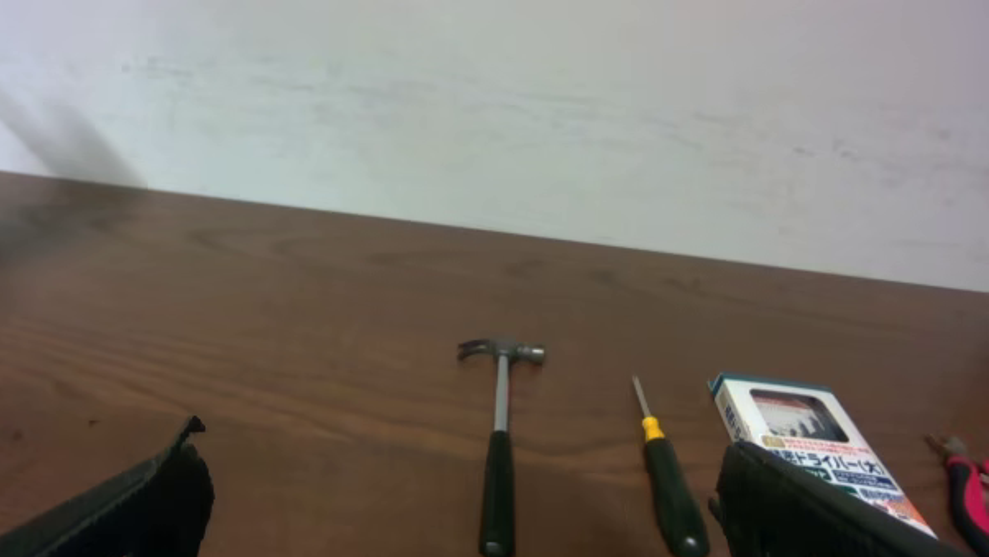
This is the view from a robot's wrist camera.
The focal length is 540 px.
Which way is the hammer from the gripper, left or right? Answer in JSON.
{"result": "right"}
Which way is the screwdriver from the gripper, left or right? Answer in JSON.
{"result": "right"}
In the wrist cam view, is the screwdriver up or down from where the gripper points, and by how much? Measure in centimeters. Answer in JSON. Positive means down.
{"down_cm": 15.5}
Give the along-axis distance from the fingertip plane to the hammer. Measure in centimeters. Answer in JSON.
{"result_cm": 28.3}
Please report the distance between the lens and the screwdriver. Measure in centimeters. Answer in JSON.
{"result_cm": 28.1}
